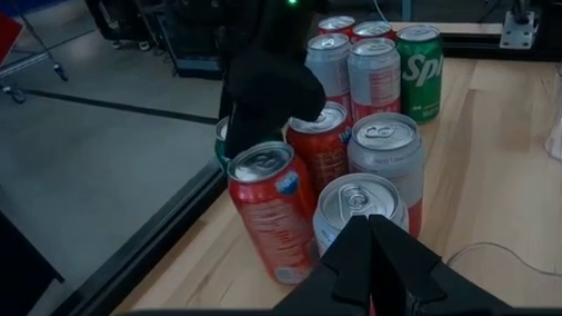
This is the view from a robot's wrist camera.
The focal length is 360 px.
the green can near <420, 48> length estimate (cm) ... 13
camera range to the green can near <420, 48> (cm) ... 44
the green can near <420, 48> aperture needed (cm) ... 5
